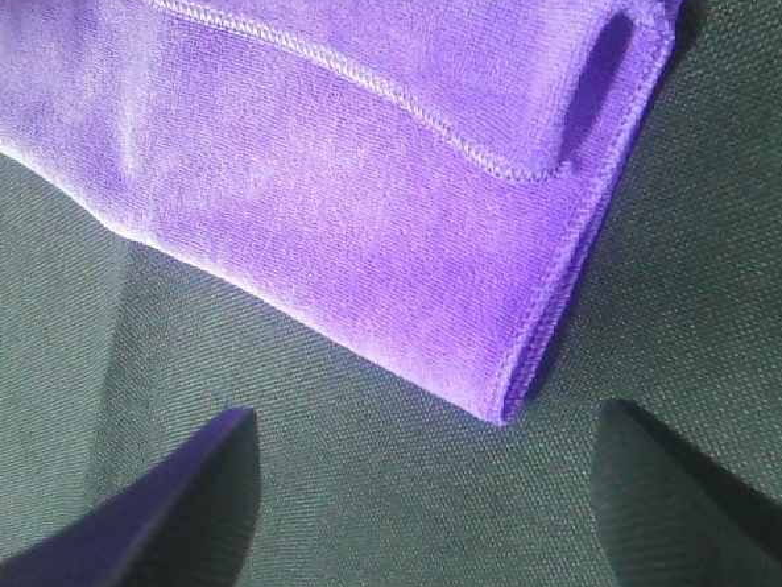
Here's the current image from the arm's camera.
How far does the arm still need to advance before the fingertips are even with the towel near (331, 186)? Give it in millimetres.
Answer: 114
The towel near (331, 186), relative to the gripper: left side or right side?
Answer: left
